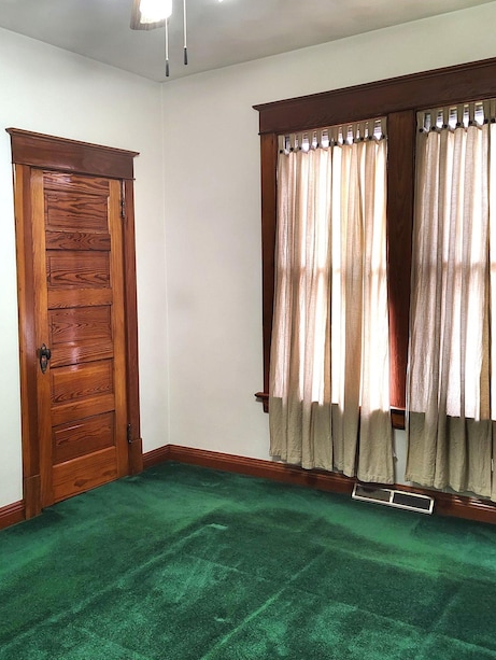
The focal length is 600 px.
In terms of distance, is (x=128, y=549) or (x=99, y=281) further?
(x=99, y=281)

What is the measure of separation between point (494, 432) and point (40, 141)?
10.2ft

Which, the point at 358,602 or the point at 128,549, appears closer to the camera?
the point at 358,602

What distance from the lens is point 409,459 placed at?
3641 millimetres

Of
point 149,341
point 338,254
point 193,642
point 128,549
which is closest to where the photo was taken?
point 193,642

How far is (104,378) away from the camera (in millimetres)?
4115

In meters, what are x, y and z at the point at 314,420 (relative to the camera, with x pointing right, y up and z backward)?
(0.43, -0.59, -3.94)

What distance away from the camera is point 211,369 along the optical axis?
4.46m

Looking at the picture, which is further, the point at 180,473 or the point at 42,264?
the point at 180,473

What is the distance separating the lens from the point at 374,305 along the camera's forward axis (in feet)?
12.1

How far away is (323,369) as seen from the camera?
3.88 metres

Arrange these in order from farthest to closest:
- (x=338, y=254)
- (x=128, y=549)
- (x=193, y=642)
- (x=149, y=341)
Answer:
(x=149, y=341), (x=338, y=254), (x=128, y=549), (x=193, y=642)

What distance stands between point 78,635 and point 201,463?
219cm

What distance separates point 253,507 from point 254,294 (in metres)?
1.43

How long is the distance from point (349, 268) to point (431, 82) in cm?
114

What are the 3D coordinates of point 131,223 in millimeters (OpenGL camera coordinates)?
(-832, 762, -4279)

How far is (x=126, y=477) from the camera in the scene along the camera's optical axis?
4267mm

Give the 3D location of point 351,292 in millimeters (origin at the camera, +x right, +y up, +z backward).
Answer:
(630, 231, -3741)

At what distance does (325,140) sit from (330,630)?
2749 millimetres

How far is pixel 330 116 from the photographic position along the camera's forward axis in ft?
12.5

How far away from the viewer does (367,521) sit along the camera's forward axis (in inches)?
138

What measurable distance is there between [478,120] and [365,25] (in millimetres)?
869

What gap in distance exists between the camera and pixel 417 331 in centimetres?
356
